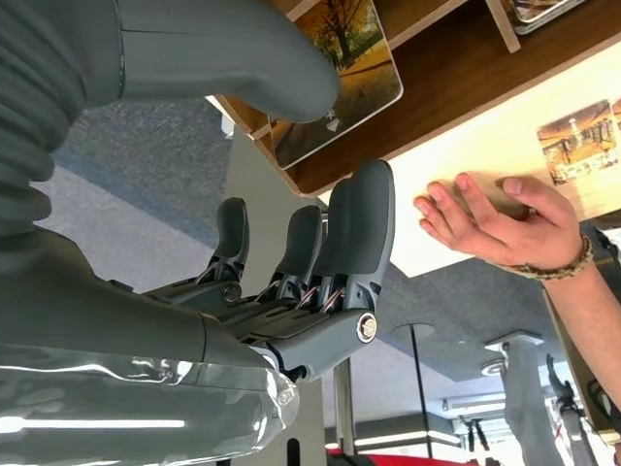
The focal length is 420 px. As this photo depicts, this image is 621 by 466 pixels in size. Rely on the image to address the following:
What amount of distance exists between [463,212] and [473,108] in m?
0.26

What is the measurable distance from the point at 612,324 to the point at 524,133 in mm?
232

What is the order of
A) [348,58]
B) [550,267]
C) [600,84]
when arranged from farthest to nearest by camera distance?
[550,267] > [600,84] > [348,58]

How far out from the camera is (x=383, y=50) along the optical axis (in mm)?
118

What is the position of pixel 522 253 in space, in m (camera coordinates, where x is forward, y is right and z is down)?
(0.365, 0.192, 0.019)

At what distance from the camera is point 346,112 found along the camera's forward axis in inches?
4.90

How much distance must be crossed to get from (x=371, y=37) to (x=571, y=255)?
13.64 inches

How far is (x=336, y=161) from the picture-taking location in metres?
0.15

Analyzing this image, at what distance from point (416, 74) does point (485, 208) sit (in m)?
0.23

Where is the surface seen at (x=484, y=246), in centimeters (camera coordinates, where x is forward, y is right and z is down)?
(36.6, 15.7, 1.2)

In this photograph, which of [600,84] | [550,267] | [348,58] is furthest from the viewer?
[550,267]

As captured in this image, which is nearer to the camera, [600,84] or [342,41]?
[342,41]

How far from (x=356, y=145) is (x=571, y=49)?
0.07 m

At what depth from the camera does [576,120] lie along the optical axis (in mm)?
308

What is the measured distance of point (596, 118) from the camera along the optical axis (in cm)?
30.6

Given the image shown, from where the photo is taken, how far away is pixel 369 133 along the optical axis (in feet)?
0.49

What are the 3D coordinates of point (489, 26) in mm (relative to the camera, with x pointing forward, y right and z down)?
(134, 59, -68)

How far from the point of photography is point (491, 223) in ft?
1.14

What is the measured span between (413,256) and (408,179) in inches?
5.10

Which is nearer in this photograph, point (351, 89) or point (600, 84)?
point (351, 89)

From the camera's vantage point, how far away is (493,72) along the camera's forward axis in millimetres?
126

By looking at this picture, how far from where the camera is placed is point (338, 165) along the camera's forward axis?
0.15 metres
